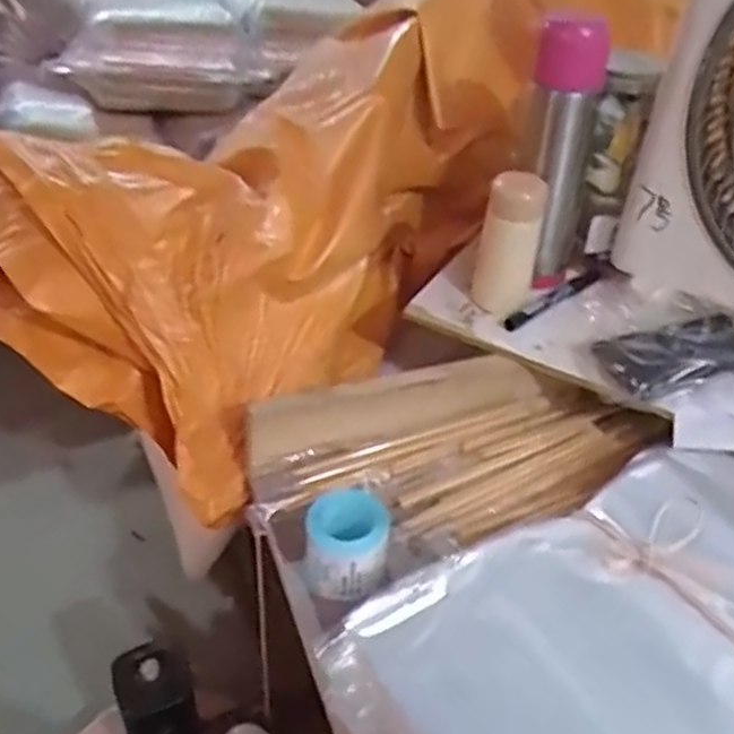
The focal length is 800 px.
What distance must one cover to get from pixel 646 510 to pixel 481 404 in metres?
0.187

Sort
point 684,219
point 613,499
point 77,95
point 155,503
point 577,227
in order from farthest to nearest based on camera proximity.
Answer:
point 77,95
point 155,503
point 577,227
point 684,219
point 613,499

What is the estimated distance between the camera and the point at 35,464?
4.347 feet

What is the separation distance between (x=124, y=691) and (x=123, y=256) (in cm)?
39.8

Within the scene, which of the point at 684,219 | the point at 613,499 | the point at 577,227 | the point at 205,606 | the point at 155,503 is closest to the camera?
the point at 613,499

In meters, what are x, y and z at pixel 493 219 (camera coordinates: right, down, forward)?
(0.111, -0.128, 0.695)

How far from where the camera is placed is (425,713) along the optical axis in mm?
456

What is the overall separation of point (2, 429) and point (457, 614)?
103.1 centimetres

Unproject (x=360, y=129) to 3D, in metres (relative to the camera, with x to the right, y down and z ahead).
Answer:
(-0.005, -0.216, 0.735)

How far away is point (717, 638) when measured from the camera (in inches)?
18.93

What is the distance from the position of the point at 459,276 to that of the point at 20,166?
411 millimetres

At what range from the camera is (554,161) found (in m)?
0.714

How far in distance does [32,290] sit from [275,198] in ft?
0.720

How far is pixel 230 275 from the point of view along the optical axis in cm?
68.8

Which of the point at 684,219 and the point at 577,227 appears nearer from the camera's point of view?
the point at 684,219

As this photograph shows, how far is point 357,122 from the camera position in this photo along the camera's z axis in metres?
0.742

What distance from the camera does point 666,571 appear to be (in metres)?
0.523

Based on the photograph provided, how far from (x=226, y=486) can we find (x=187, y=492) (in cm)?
3.6

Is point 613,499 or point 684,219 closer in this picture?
point 613,499

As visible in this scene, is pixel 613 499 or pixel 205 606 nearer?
pixel 613 499

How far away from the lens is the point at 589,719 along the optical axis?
442mm

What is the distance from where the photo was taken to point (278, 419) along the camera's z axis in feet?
2.139

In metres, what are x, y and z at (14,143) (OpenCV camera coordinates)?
(-0.314, -0.200, 0.743)
